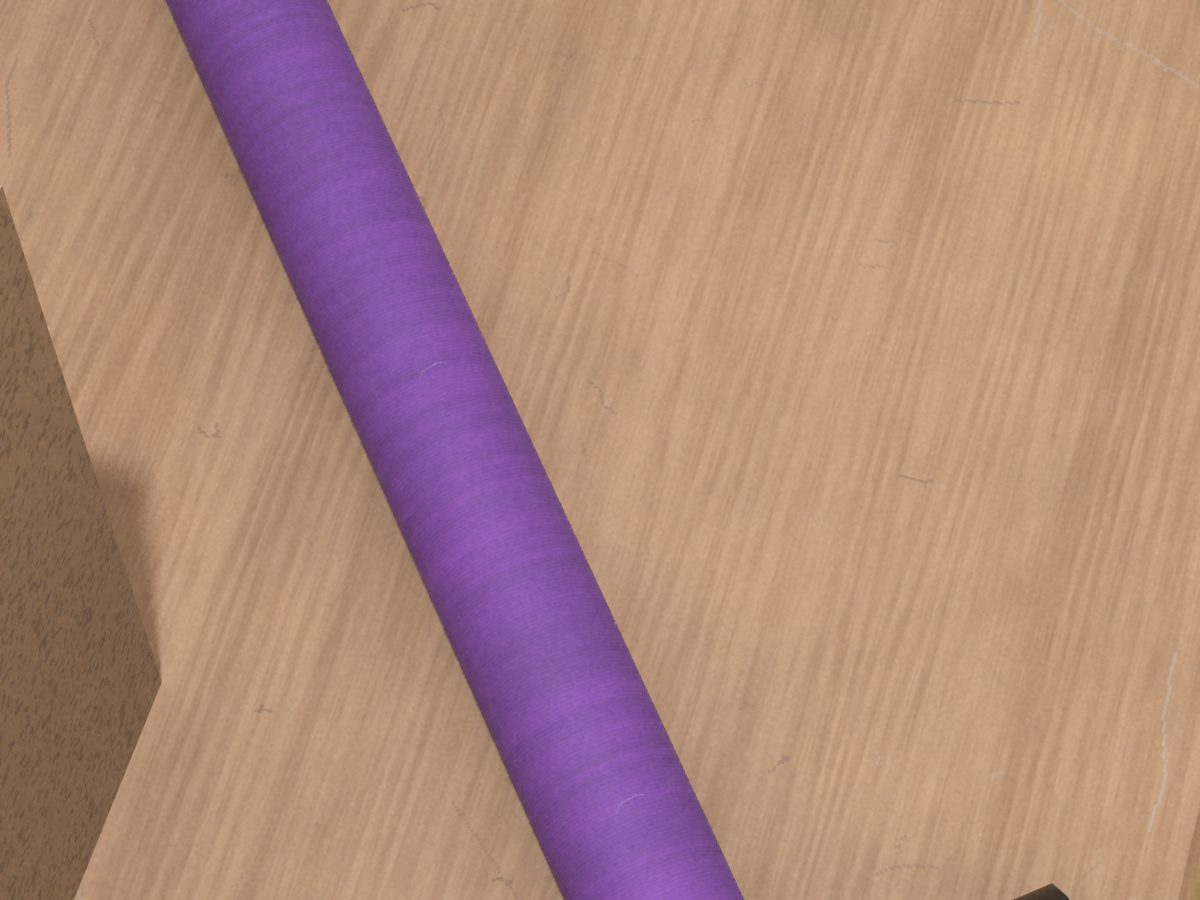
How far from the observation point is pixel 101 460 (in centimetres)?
57.1

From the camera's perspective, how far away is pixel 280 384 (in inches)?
22.71

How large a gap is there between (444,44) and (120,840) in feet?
0.492

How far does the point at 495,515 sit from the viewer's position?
0.541 m

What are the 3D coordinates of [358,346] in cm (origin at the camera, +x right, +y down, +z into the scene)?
(-3.8, -1.6, 55.4)

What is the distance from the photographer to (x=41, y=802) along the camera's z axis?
0.504 meters

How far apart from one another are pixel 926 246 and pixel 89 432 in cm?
14.3

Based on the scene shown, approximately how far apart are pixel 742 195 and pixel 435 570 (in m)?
0.092

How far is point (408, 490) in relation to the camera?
0.547 metres

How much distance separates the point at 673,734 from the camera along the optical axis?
1.816 feet

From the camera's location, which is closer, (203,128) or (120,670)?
(120,670)

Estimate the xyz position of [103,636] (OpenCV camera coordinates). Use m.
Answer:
(-0.072, 0.027, 0.510)

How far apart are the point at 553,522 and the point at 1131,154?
0.413 ft

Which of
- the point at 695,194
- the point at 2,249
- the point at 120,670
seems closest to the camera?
the point at 2,249

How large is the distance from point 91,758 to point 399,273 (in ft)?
0.302

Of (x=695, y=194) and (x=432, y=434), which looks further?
(x=695, y=194)

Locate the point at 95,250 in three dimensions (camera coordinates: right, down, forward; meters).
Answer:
(-0.084, -0.033, 0.586)

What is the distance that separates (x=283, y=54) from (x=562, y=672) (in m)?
0.116

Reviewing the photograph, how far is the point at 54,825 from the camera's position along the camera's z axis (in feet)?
1.692

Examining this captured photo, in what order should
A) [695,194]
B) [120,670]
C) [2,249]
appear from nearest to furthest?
[2,249] → [120,670] → [695,194]

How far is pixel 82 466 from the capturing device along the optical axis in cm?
47.1

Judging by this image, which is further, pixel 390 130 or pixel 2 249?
pixel 390 130

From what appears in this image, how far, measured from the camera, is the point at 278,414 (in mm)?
575
